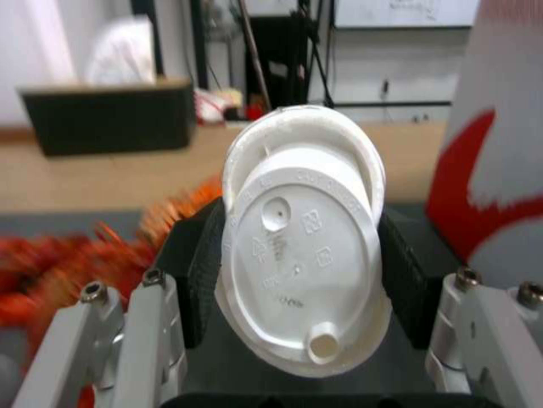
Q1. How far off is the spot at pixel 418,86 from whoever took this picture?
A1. The spot at pixel 418,86 sits about 99 in away.

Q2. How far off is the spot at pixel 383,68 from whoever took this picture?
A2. The spot at pixel 383,68 sits about 96 in away.

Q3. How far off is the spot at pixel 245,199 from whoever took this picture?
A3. The spot at pixel 245,199 sits about 4 in away.

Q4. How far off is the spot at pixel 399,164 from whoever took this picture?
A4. The spot at pixel 399,164 sits about 16 in away.

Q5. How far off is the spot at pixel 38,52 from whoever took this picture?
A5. The spot at pixel 38,52 sits about 18 in away.

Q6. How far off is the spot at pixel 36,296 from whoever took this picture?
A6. The spot at pixel 36,296 sits about 8 in away.

